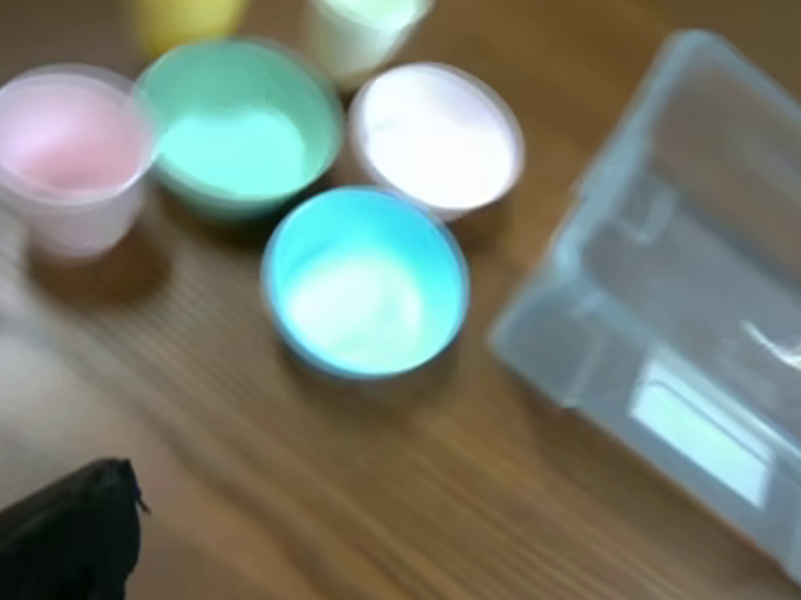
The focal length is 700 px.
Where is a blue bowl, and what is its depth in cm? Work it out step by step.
Position in the image: (365, 277)
Endpoints: (275, 321), (453, 244)
Apparent size = √((453 - 275)² + (321 - 244)²) = 194 px
Physical size ≈ 11.8 cm
Depth = focal length · physical size / apparent size = 700 · 11.8 / 194 = 42.6 cm
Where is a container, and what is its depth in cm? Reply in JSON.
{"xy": [761, 318], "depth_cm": 59.7}
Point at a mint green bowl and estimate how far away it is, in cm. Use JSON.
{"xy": [242, 104], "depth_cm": 48.2}
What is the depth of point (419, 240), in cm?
45.3
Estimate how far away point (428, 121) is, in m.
0.538
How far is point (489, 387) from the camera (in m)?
0.466
